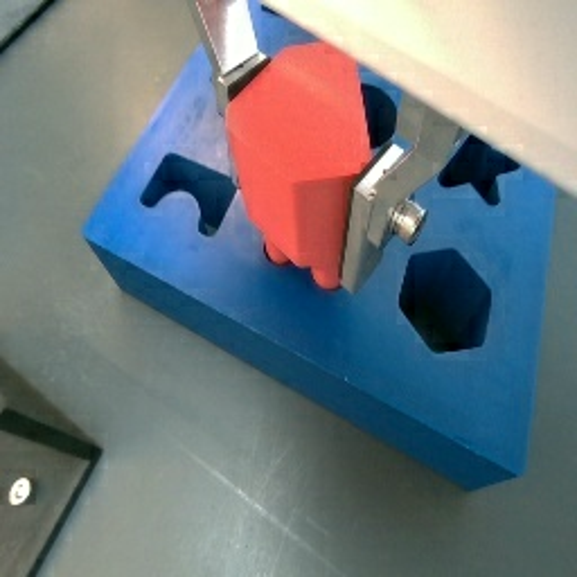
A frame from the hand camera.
Prompt: Has the spot at 438,156 got more than 5.3 cm of space between it and the camera? Return a boolean.
Response: True

Prompt: the depth at the spot at 357,190? Reply in plain English.
Response: The depth is 10.7 cm.

Prompt: What depth does the camera see the spot at 91,111 at? Reply in plain English.
Response: The camera is 30.4 cm from the spot at 91,111.

Prompt: Please verify whether the lens is less than 30 cm from the spot at 192,316. Return a boolean.
Response: True

Prompt: Tell me how much more distant the spot at 391,246 is than the spot at 278,118. Reply in plain English.
Response: by 5.2 cm

Prompt: The spot at 190,312 — depth? Reply in plain English.
Response: It's about 19.4 cm away.

Prompt: need distance the spot at 192,316 to the spot at 438,156
Reply in plain English.
Response: Estimated: 14.5 cm.

